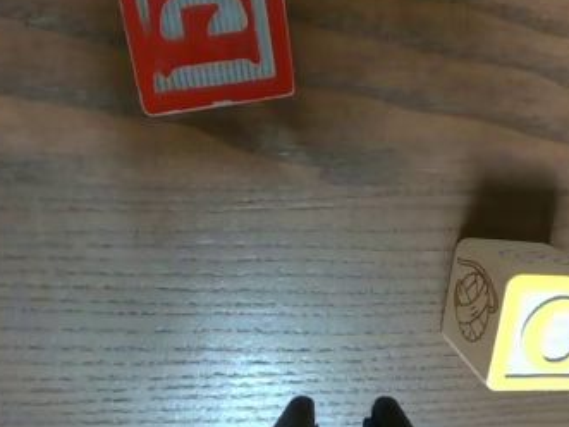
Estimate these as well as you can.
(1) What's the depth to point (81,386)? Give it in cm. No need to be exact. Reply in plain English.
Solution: The camera is separated from point (81,386) by 15 cm.
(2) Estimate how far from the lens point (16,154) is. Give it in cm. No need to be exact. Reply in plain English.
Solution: Point (16,154) has a depth from the camera of 13 cm.
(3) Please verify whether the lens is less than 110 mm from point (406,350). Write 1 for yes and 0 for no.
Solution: 0
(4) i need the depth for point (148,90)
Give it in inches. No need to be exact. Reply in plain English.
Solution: Along the camera's viewing axis, point (148,90) is 4 in out.
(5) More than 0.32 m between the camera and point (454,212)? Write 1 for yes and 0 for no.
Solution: 0
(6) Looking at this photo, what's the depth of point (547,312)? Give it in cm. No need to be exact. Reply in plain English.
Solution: Looking through the camera, point (547,312) is about 13 cm away.
